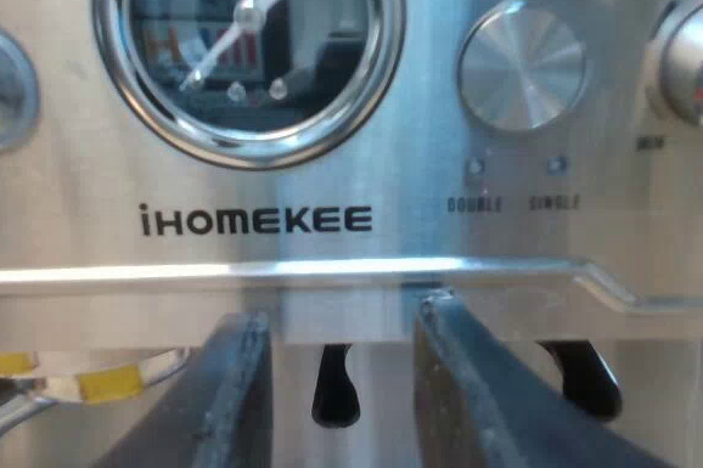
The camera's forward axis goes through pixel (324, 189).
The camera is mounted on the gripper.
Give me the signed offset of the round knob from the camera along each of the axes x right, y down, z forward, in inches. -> 1.2, -0.8, 4.6
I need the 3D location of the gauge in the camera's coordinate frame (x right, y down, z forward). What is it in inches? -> -0.5, -1.1, 4.7
